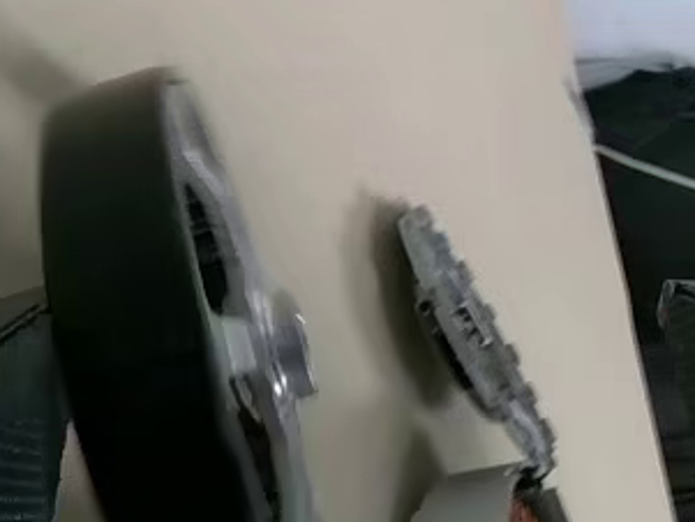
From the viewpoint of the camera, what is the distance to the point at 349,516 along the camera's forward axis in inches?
8.24

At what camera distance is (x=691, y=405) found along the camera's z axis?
10.2 cm

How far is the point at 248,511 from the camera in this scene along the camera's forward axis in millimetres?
86

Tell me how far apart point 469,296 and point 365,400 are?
68 millimetres

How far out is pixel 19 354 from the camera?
7.9cm

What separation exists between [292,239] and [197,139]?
97mm

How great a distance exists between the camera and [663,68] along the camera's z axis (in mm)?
913

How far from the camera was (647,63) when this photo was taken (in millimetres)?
911

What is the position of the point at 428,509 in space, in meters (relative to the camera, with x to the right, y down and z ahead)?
(0.019, 0.061, 0.224)

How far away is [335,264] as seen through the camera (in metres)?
0.237

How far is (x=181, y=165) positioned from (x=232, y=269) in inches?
0.90

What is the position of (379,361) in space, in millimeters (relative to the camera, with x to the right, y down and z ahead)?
(8, 27, 250)

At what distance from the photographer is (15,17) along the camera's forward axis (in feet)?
0.451

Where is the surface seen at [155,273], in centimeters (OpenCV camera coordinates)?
(-1.9, 0.1, 8.8)

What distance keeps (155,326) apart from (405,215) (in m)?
0.182

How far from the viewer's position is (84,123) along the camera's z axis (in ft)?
0.331
